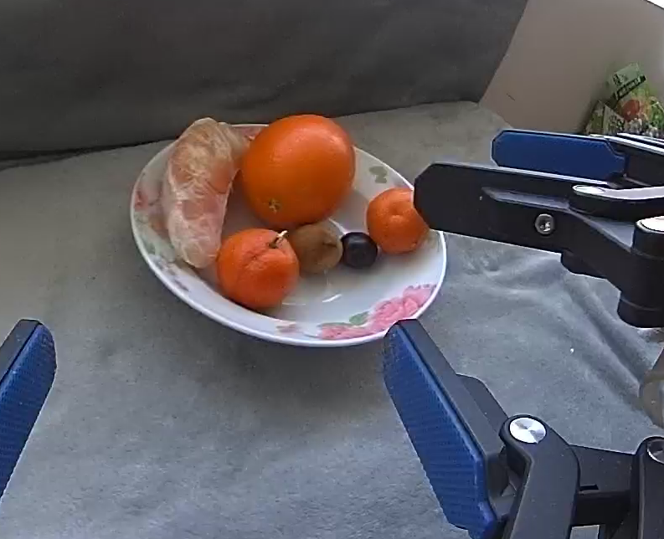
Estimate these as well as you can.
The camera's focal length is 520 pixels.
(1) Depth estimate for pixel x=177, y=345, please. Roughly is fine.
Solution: It's roughly 9 inches from the lens.
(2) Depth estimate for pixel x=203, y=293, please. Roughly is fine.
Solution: It's roughly 9 inches from the lens.
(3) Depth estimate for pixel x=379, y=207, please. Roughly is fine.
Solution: It's roughly 11 inches from the lens.
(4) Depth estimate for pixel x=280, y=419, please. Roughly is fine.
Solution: It's roughly 9 inches from the lens.
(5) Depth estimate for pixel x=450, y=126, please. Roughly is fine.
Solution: It's roughly 19 inches from the lens.
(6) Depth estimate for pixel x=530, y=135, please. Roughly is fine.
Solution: It's roughly 8 inches from the lens.
